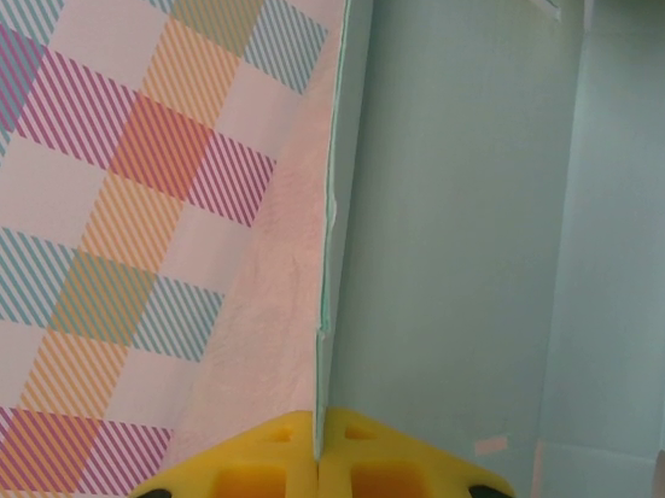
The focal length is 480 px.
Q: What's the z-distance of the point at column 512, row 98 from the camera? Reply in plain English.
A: The point at column 512, row 98 is at a depth of 0.139m.
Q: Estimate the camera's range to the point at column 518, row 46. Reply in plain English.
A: The point at column 518, row 46 lies at roughly 0.139m from the camera.
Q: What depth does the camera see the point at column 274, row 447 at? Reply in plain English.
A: Judging by eye, the point at column 274, row 447 is 0.073m from the camera.
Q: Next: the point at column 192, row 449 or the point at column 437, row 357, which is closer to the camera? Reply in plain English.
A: Between the point at column 192, row 449 and the point at column 437, row 357, the one that comes first in depth is the point at column 437, row 357.
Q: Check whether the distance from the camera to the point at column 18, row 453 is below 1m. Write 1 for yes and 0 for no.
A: 1
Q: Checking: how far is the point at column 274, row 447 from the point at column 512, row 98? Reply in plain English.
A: The straight-line distance between the point at column 274, row 447 and the point at column 512, row 98 is 0.117m.
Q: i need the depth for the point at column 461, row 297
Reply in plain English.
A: The point at column 461, row 297 is at a depth of 0.129m.
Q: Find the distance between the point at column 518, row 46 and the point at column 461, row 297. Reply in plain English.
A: The distance separating the point at column 518, row 46 and the point at column 461, row 297 is roughly 0.075m.
